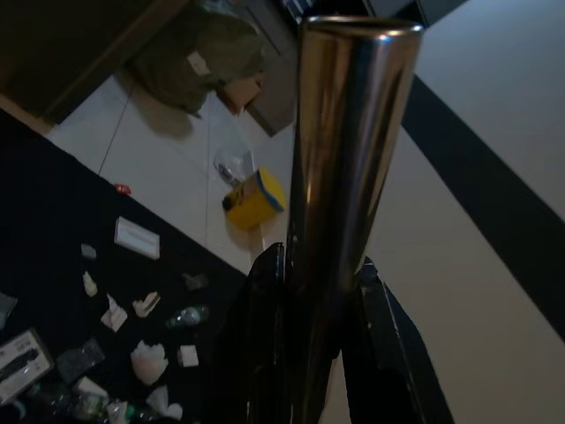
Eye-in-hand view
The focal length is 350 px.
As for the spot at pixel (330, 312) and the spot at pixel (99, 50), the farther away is the spot at pixel (99, 50).
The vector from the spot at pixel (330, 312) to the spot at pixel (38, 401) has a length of 82cm.
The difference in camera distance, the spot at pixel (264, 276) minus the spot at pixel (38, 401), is -58cm.
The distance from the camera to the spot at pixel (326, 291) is 7cm.
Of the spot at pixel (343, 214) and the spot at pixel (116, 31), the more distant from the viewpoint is the spot at pixel (116, 31).
